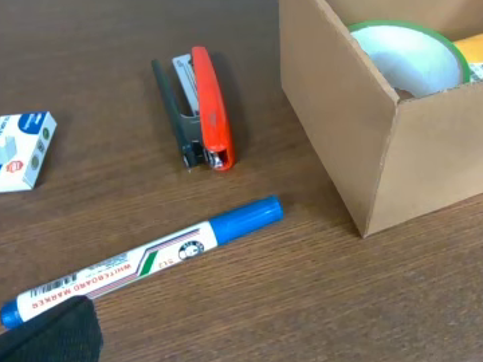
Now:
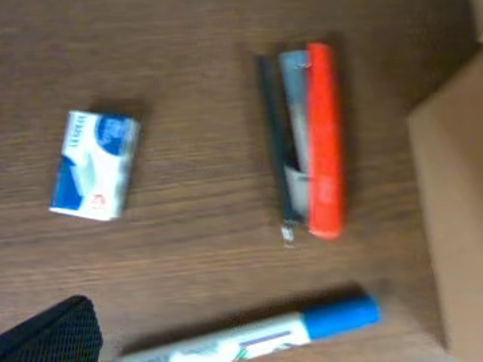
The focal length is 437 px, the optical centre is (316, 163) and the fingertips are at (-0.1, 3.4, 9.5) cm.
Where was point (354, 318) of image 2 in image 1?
[259, 214]
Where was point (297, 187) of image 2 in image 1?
[190, 126]
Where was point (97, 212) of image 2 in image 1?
[14, 176]
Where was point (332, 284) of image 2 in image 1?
[236, 204]
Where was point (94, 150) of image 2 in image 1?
[16, 133]
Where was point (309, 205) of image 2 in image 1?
[201, 132]
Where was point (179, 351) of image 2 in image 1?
[86, 269]
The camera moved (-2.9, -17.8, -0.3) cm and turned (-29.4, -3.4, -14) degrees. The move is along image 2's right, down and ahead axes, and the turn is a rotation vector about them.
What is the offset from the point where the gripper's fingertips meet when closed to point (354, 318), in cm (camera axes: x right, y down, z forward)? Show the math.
In image 1: (259, 214)
Lens distortion: small
Corrected for the turn = (259, 214) rotated by (29.4, 3.4, 14) degrees = (300, -31)
Parallax in y = -31 - 318 = -349 px
Pixels from centre = -31 - 163 = -194 px
Depth = (focal length × move down - pixels from centre × move ahead) / parallax = (437 × (-17.8) - (-194) × (-0.3)) / (-349) = (-7778.6 - 58.2) / (-349) = -7836.8 / (-349) = 22.5 cm
Right of the camera = (x - centre x) × depth / focal length = (354 - 316) × 22.5 / 437 = 2.0 cm
Down from the camera = (y - centre y) × depth / focal length = (318 - 163) × 22.5 / 437 = 8.0 cm
Offset = (right, down, depth) - fingertips = (2.0, 8.0, 22.5) - (-0.1, 3.4, 9.5) = (2.1, 4.6, 13.0) cm
If I closed now, would that point be between the fingertips? no
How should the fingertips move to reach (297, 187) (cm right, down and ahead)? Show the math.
In image 1: (190, 126)
Lens distortion: small
Corrected for the turn = (190, 126) rotated by (29.4, 3.4, 14) degrees = (240, -165)
Parallax in y = -165 - 187 = -352 px
Pixels from centre = -165 - 163 = -328 px
Depth = (focal length × move down - pixels from centre × move ahead) / parallax = (437 × (-17.8) - (-328) × (-0.3)) / (-352) = (-7778.6 - 98.4) / (-352) = -7877 / (-352) = 22.4 cm
Right of the camera = (x - centre x) × depth / focal length = (297 - 316) × 22.4 / 437 = -1.0 cm
Down from the camera = (y - centre y) × depth / focal length = (187 - 163) × 22.4 / 437 = 1.2 cm
Offset = (right, down, depth) - fingertips = (-1.0, 1.2, 22.4) - (-0.1, 3.4, 9.5) = (-0.9, -2.2, 12.9) cm
If I closed now, would that point be between the fingertips? no
